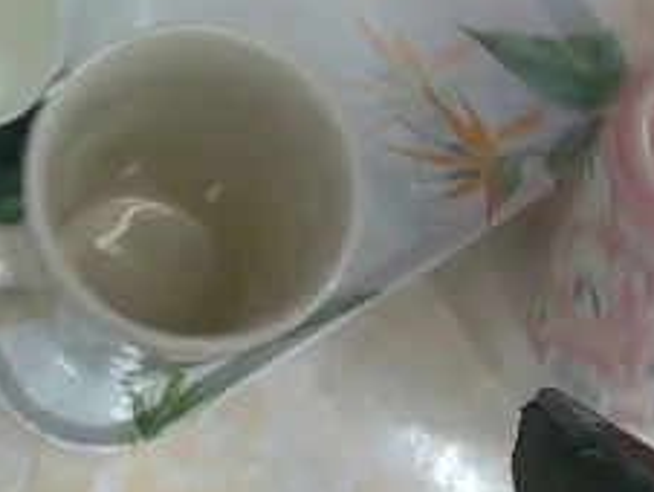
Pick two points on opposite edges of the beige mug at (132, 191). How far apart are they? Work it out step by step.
True size ~ 8.7 cm
Endpoints: (111, 347), (154, 31)
Size in the image = sqrt((154 - 111)**2 + (347 - 31)**2) = 319 px
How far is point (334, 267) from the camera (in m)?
0.308
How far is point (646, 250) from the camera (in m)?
0.336
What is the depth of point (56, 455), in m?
0.421
